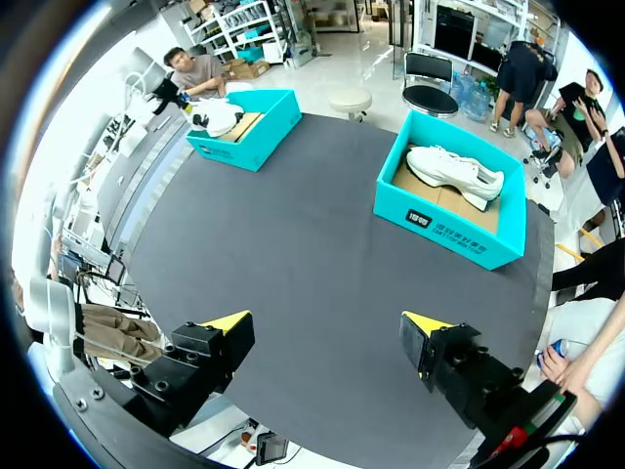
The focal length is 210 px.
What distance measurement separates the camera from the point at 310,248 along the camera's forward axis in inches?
20.24

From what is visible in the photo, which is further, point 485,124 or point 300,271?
point 485,124

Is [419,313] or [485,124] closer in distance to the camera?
[419,313]

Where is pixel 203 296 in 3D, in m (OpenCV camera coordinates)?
(-0.370, 0.167, 0.515)

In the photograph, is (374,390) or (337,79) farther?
(337,79)

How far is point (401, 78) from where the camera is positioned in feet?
6.258

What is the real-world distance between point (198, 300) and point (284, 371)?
331 millimetres

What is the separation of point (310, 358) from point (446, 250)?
426 mm

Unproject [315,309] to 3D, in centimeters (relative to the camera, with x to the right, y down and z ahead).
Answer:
(-2.8, 16.1, 46.3)

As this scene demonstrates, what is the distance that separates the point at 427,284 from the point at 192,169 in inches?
37.86

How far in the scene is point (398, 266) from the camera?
1.530 feet

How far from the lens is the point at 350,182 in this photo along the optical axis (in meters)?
0.561

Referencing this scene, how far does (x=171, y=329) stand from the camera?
1.623ft

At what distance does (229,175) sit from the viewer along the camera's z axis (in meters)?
0.652

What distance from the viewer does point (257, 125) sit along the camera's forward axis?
524 millimetres

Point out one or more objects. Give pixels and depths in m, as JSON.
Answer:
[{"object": "white sneaker", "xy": [453, 175], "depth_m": 0.439}]

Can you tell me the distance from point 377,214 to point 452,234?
0.646 feet

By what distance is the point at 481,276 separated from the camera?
0.419 metres
